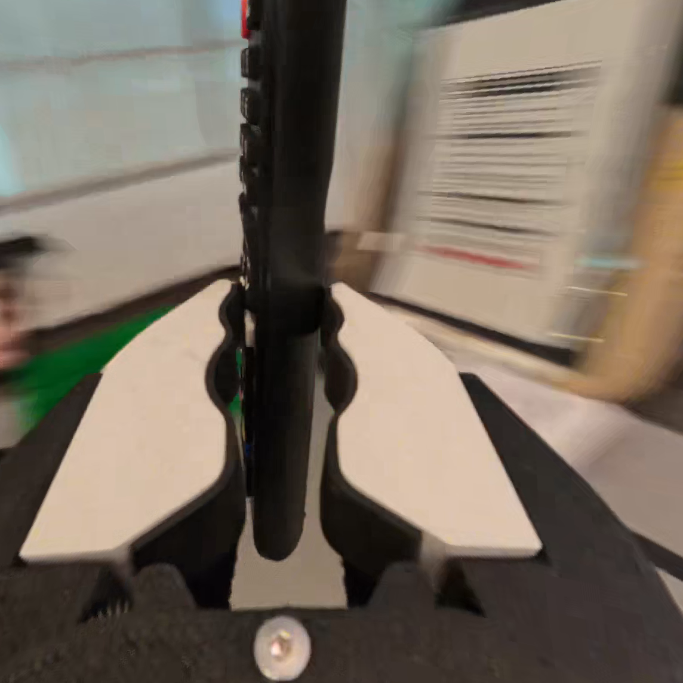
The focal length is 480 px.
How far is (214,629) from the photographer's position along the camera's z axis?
5.2 cm

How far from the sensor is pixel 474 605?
0.062 metres

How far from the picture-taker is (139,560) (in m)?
0.063

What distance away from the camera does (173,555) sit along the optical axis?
0.067 m

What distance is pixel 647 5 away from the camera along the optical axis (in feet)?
1.188

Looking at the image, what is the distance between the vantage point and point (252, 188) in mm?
108

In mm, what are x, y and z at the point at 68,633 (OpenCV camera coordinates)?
(-30, 32, 51)

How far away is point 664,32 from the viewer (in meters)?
0.357

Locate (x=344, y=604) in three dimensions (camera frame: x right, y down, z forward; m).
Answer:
(-0.004, 0.216, 0.416)

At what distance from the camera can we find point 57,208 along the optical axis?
2.533 meters

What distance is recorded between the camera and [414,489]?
74 mm

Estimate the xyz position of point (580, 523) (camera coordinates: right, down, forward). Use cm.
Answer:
(3.2, 2.5, 7.3)
